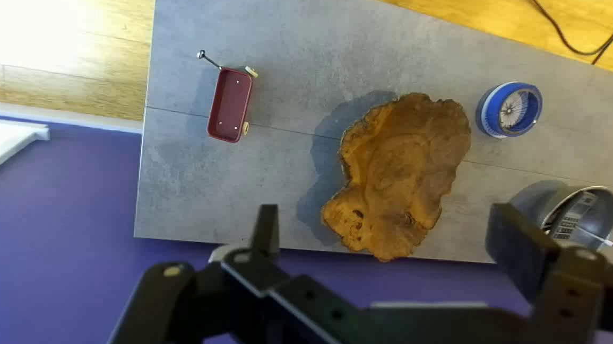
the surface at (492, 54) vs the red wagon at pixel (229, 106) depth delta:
95 mm
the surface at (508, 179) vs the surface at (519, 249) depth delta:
647 mm
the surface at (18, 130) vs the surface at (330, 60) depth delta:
335 mm
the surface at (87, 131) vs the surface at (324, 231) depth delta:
330 mm
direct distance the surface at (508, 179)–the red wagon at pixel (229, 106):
572 mm
